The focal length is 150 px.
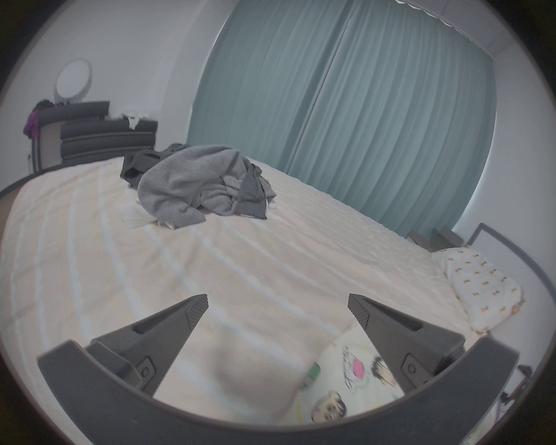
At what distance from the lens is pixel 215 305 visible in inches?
6.91

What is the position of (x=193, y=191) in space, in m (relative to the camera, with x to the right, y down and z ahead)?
(-0.178, -0.067, 0.291)

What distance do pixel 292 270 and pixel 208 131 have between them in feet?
6.666

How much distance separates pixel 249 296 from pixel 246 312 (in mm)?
27

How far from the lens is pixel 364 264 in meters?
0.370

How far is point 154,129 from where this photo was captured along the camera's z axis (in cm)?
134.6

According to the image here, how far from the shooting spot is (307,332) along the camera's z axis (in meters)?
0.182

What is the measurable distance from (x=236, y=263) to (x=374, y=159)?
1321 millimetres

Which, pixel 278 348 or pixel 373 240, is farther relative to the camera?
pixel 373 240

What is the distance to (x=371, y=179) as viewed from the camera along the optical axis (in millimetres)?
1109

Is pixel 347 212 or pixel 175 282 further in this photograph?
pixel 347 212

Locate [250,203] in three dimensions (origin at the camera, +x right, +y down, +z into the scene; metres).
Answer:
(-0.072, -0.053, 0.411)

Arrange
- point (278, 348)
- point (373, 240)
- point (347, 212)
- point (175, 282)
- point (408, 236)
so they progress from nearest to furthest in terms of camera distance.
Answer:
point (278, 348), point (175, 282), point (373, 240), point (347, 212), point (408, 236)

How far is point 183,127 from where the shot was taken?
5.416ft

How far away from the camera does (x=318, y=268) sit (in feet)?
1.031

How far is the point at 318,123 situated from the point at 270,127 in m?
0.462

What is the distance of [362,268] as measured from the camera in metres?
0.356

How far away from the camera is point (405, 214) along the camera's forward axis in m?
1.067

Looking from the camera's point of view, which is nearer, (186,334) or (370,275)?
(186,334)

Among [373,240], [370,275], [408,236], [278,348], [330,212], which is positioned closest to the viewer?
[278,348]

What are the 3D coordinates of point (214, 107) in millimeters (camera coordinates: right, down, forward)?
(-762, -1401, 1471)

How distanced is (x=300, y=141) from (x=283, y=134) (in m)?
0.190

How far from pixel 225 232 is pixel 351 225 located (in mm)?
553
